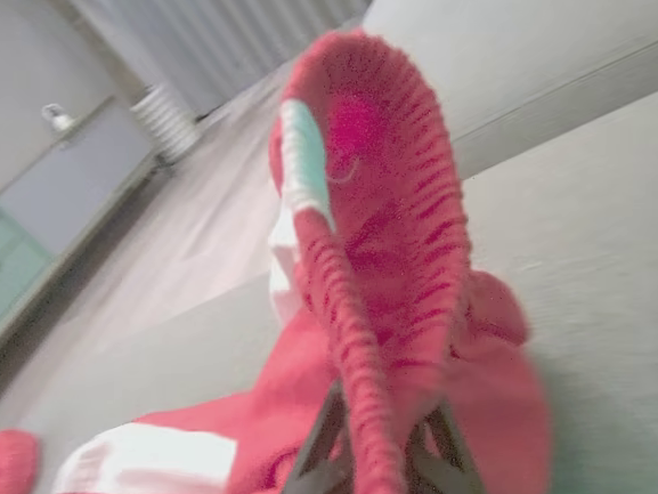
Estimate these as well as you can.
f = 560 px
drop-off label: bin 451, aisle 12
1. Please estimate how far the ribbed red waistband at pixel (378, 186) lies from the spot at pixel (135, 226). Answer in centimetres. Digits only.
294.5
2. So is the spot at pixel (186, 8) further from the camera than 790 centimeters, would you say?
Nope
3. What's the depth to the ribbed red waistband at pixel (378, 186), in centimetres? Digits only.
12.4
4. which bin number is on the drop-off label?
bin 451
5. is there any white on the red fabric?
Yes, the red fabric has white sections on it.
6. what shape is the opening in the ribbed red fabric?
It's a tall, narrow loop, rounded at the top.
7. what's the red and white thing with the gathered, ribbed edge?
a piece of clothing
